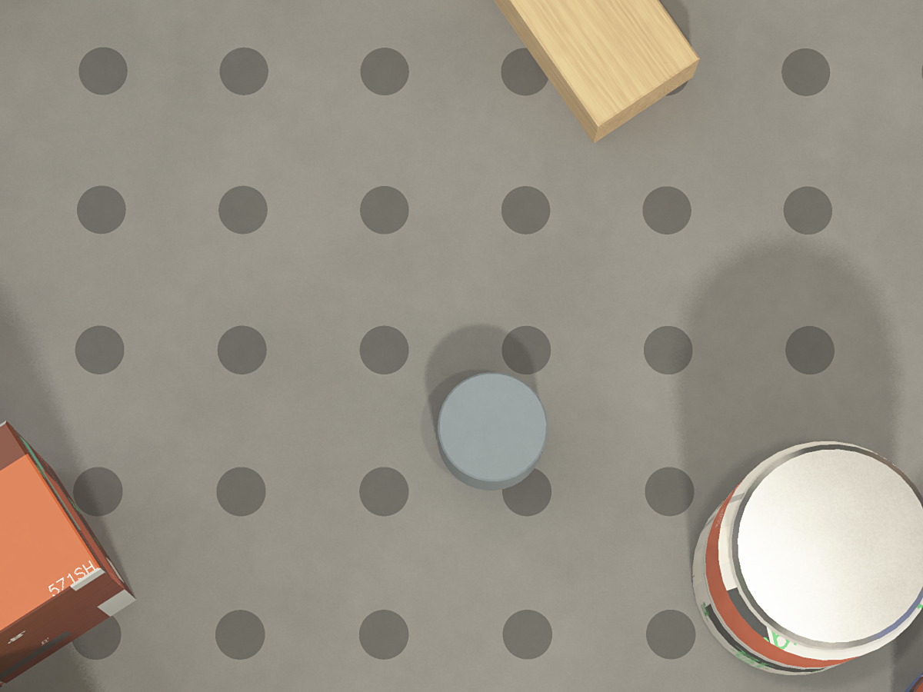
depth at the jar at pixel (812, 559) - 1.2 m
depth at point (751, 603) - 1.2 m
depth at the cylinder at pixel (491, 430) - 1.4 m
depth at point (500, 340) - 1.4 m
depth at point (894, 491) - 1.2 m
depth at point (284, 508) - 1.4 m
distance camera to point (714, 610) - 1.3 m
